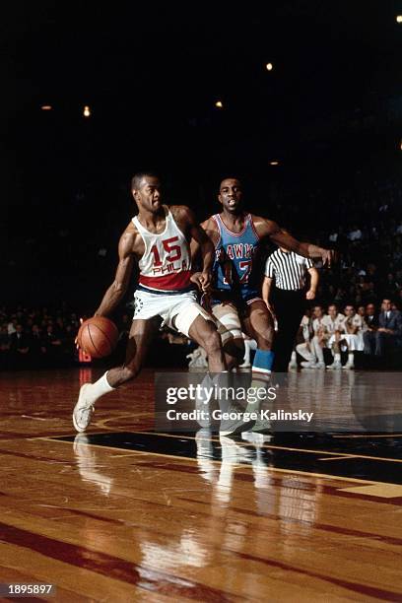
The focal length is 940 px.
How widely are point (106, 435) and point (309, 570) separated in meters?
4.22

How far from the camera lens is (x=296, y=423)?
25.3 feet

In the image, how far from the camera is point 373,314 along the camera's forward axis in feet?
62.1

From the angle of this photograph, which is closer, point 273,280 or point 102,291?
point 273,280

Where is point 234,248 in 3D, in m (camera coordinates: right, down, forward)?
(0.28, -0.43, 7.62)

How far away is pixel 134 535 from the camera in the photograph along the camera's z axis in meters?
3.35

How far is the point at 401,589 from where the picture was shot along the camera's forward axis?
2.60 metres

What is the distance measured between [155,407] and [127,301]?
14.7 m

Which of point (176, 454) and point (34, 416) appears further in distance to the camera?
point (34, 416)

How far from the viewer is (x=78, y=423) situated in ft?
23.2

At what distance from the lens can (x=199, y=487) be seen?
445 cm

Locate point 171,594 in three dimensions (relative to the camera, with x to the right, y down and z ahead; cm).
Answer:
(-8, 81, 258)

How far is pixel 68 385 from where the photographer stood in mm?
13531

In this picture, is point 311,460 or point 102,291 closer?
point 311,460

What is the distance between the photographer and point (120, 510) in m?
3.87

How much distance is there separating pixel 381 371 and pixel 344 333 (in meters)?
1.30

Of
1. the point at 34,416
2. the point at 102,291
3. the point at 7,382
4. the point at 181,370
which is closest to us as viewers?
the point at 34,416

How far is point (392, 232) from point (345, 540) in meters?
20.0

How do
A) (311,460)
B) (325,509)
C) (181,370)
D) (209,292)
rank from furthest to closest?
(181,370)
(209,292)
(311,460)
(325,509)

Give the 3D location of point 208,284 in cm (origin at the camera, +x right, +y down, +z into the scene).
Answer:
(5, -12, 678)

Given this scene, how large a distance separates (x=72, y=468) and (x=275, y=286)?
533 centimetres

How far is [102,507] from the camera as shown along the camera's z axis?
3930mm

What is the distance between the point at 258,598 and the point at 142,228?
4.67m
